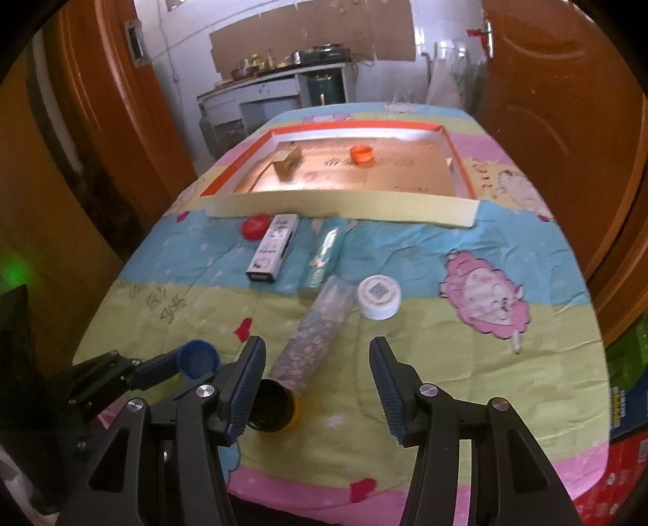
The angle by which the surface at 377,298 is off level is 1°.
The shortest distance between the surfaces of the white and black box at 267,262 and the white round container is 2.7 in.
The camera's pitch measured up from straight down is 43°.
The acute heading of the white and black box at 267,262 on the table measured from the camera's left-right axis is 78°.
